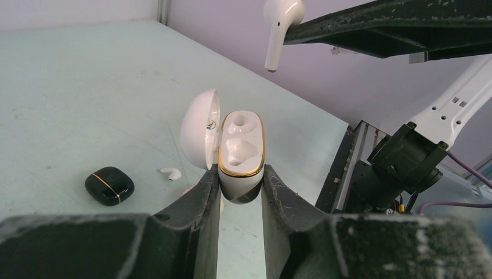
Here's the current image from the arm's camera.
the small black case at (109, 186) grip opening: 0.050 m
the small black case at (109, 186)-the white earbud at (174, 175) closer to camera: the small black case
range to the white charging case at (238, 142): 0.125 m
